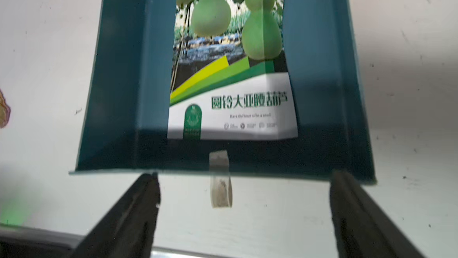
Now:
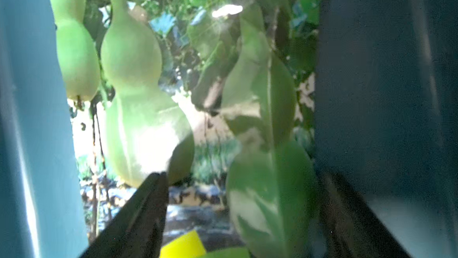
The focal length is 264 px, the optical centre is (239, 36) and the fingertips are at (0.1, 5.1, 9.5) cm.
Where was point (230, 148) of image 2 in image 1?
[245, 15]
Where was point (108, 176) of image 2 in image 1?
[189, 35]
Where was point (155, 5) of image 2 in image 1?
out of view
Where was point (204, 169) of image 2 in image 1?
[233, 27]
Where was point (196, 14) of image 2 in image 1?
out of view
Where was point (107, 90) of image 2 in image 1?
out of view
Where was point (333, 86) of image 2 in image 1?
out of view
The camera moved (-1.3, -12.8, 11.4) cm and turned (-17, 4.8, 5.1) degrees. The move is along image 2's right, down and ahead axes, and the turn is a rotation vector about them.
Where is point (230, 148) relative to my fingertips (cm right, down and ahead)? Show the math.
Same point in image 1: (245, 15)
Lens distortion: small
Without the rotation = (245, 15) rotated by (17, -4.8, -5.1) degrees = (217, -68)
Disparity in y = -68 − 148 = -216 px
Pixels from centre = -68 − 36 = -104 px
Depth = (focal length × move down − pixels from centre × move ahead) / disparity = (264 × (-12.8) − (-104) × 11.4) / (-216) = (-3379.2 − (-1185.6)) / (-216) = -2193.6 / (-216) = 10.2 cm
Right of the camera ≈ -0.4 cm
Down from the camera ≈ 4.0 cm
Offset = (right, down, depth) − fingertips = (-0.4, 4.0, 10.2) − (0.1, 5.1, 9.5) = (-0.5, -1.1, 0.7) cm
If I closed now, would that point be between the fingertips? maybe
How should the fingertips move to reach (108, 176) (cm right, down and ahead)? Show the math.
Same point in image 1: (189, 35)
Lens distortion: small
Without the rotation = (189, 35) rotated by (17, -4.8, -5.1) degrees = (159, -41)
Disparity in y = -41 − 176 = -217 px
Pixels from centre = -41 − 36 = -77 px
Depth = (focal length × move down − pixels from centre × move ahead) / disparity = (264 × (-12.8) − (-77) × 11.4) / (-217) = (-3379.2 − (-877.8)) / (-217) = -2501.4 / (-217) = 11.5 cm
Right of the camera ≈ -5.7 cm
Down from the camera ≈ 5.7 cm
Offset = (right, down, depth) − fingertips = (-5.7, 5.7, 11.5) − (0.1, 5.1, 9.5) = (-5.8, 0.6, 2.0) cm
If I closed now, would that point be between the fingertips? no
